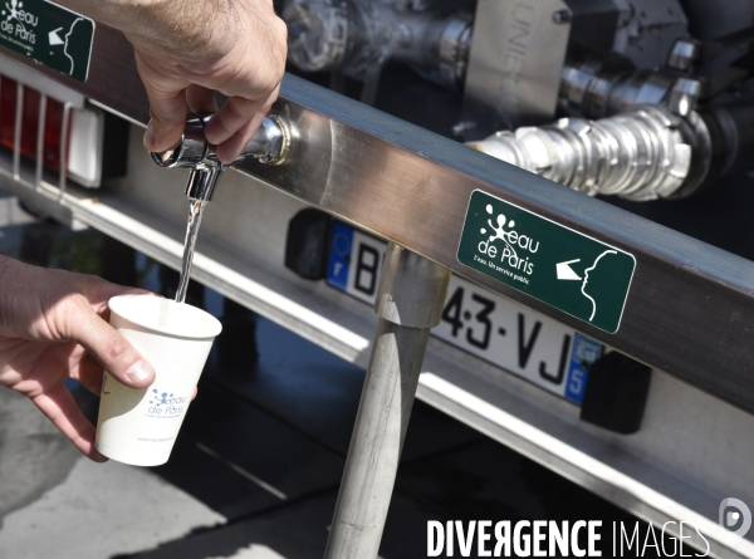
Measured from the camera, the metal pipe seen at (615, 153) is 2.40 metres away.
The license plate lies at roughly 2.55 metres from the camera.
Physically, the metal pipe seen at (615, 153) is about 0.37 metres in length.
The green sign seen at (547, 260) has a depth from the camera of 1.74 metres.
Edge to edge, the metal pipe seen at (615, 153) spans 0.12 metres.
